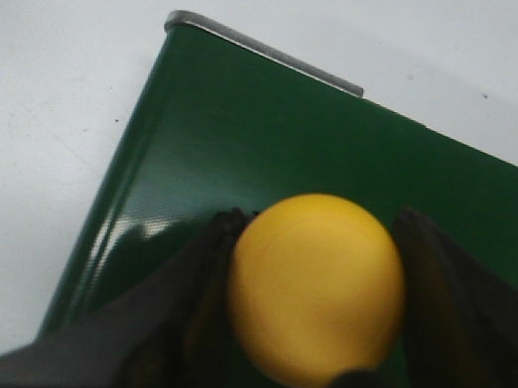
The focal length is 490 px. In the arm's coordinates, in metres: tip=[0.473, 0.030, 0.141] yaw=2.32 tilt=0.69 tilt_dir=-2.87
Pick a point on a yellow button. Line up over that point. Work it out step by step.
Yellow button: pixel (316, 273)
Where the gripper would land: (316, 275)
Error right in the image ~ -0.005 m
Error up in the image ~ 0.001 m
Image right, in the arm's axes = (cos(yaw), sin(yaw)) = (cos(2.32), sin(2.32)) = (-0.681, 0.732)
Image up, in the arm's axes = (-sin(yaw), cos(yaw)) = (-0.732, -0.681)
Move = error right * image right + error up * image up = -0.005 * (-0.681, 0.732) + 0.001 * (-0.732, -0.681) = (0.003, -0.004) m
Goal = tip + move = (0.473, 0.030) + (0.003, -0.004) = (0.476, 0.026) m
Length of the move = sqrt(0.003**2 + (-0.004)**2) = 0.005 m
Lined up before moving (within 0.02 m)? 0.005 < 0.02, so yes
